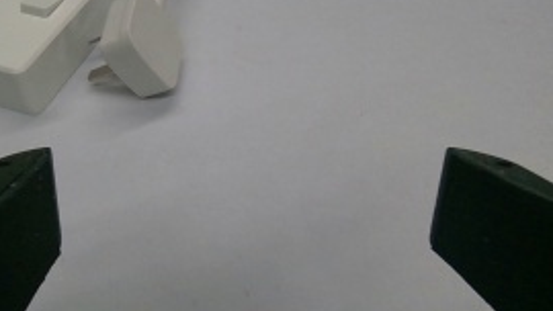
I'm curious how wide the white plug seen at (140, 43) is.
37 mm
